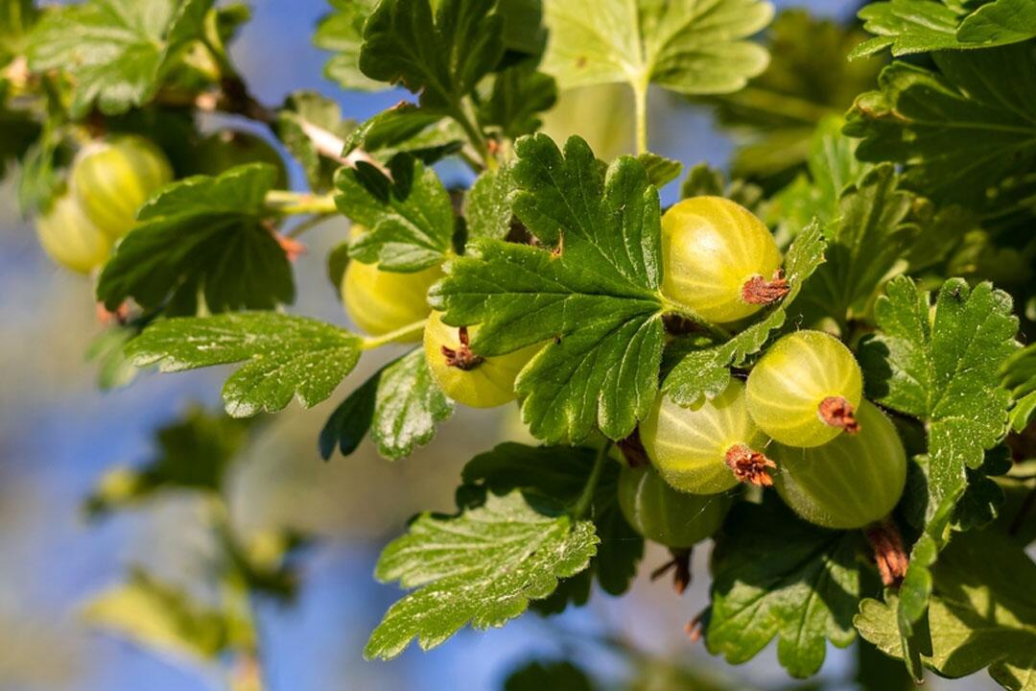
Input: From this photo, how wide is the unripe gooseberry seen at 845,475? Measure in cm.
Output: 1.4 cm
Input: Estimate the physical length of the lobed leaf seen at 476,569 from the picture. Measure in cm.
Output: 3.0 cm
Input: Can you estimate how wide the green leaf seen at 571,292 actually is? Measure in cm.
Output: 3.4 cm
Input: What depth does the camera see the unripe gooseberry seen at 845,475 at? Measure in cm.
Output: 18.1 cm
